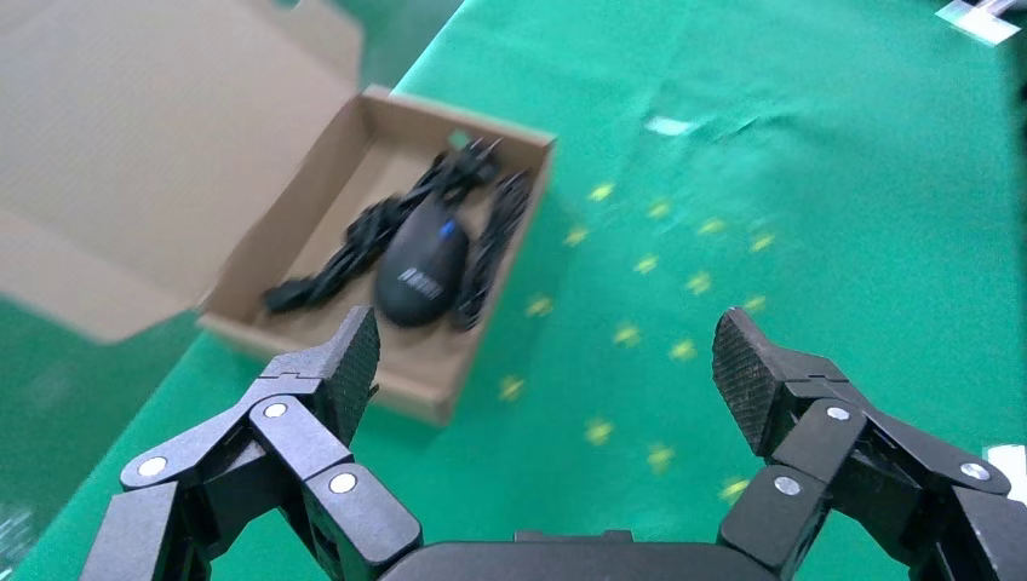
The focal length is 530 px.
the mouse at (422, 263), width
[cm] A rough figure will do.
Looks like 6 centimeters.
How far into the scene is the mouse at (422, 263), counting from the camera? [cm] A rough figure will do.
It's about 38 centimeters away.
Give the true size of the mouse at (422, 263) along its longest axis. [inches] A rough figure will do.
Estimated 4 inches.
